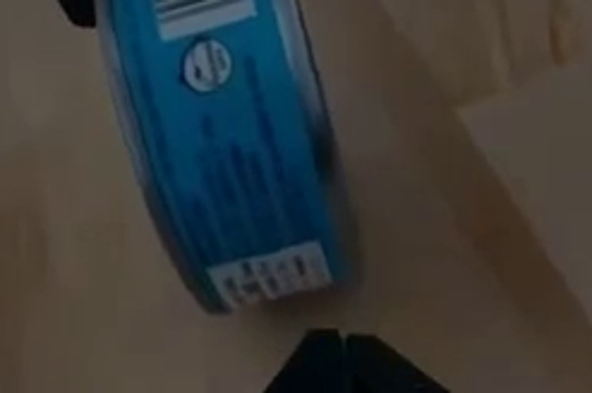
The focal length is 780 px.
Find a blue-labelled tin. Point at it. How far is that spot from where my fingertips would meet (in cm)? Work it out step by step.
Where the fingertips would meet: at (357, 375), depth ≈ 11.0 cm
Blue-labelled tin: at (202, 37), depth ≈ 12.9 cm
Forward = object depth − fingertip depth = 12.9 − 11.0 = 1.9 cm
Right of the fingertips ≈ -2.4 cm
Down from the fingertips ≈ -5.3 cm
Total distance = √(forward² + right² + down²) = √(1.9² + (-2.4)² + (-5.3)²) = 6.1 cm
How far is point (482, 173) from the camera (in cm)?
19.8
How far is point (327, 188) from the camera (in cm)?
14.0
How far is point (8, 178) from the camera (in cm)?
24.0
